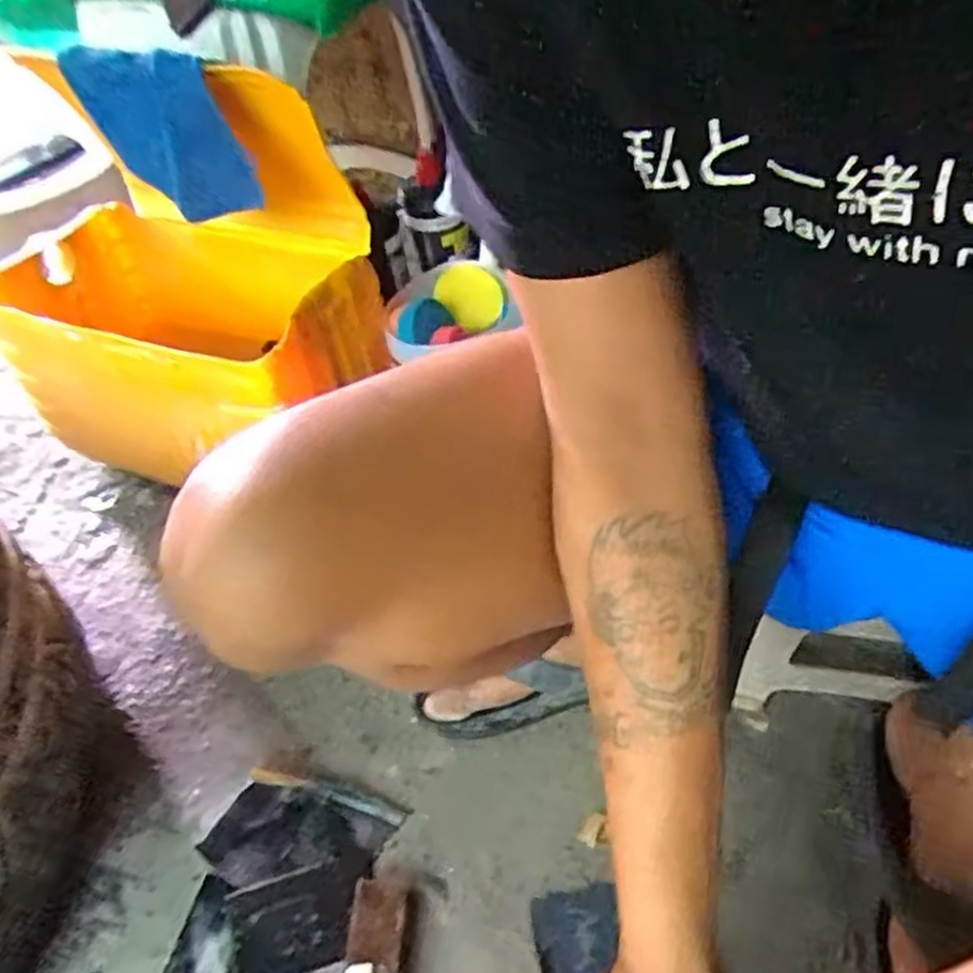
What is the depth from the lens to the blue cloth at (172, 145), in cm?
73.7
